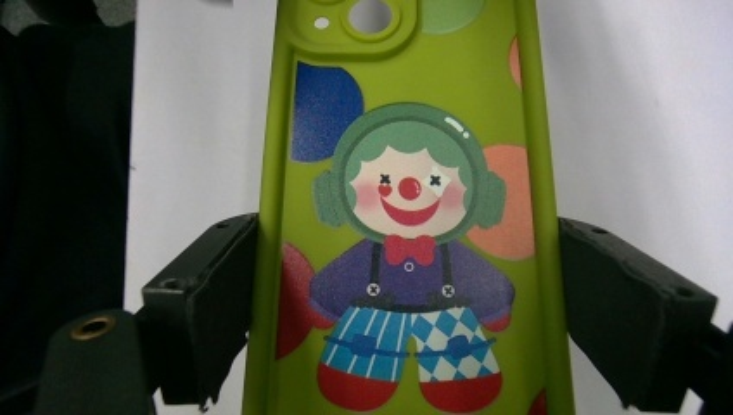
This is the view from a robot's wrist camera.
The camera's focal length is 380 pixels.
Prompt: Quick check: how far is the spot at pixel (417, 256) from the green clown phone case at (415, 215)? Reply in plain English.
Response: Around 0.009 metres, point to point.

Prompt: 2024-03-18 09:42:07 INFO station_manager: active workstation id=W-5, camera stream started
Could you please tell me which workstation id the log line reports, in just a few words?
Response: Workstation id W-5

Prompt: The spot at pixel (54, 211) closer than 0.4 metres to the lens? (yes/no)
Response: Yes.

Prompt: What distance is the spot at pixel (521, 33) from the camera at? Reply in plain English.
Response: That's 0.092 metres.

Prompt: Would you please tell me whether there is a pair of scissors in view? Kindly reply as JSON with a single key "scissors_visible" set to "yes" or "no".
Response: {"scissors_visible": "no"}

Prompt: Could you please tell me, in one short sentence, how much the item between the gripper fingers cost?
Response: I'm sorry, but I can't tell its price from the photo.

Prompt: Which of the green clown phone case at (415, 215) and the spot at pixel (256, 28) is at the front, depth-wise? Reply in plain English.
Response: The green clown phone case at (415, 215), by the look of it.

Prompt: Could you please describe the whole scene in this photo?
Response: An olive-green phone case decorated with a cartoon clown and colourful round spots lies on a white surface. Black gripper fingers are visible on its left and right sides, and the far left of the view is dark.

